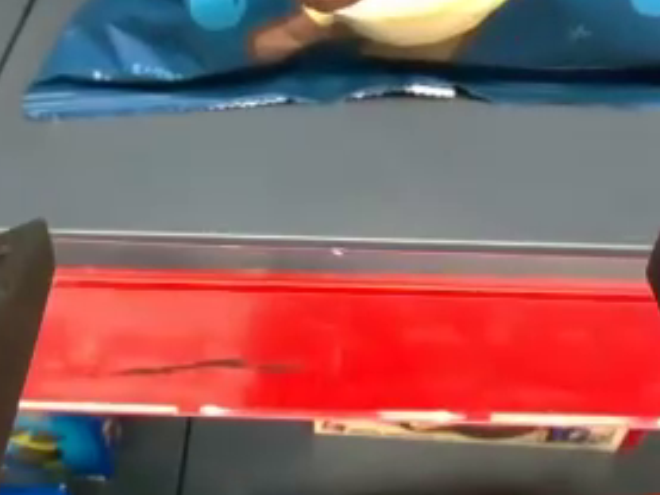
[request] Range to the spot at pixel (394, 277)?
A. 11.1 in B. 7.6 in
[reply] B.
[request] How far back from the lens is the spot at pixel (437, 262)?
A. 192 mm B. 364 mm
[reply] A.
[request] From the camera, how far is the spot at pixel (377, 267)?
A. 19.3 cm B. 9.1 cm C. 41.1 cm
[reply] A.
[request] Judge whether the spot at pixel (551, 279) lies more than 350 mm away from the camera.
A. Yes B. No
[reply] B.
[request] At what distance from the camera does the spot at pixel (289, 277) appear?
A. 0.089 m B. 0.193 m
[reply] B.
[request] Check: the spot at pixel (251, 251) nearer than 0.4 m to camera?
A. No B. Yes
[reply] B.
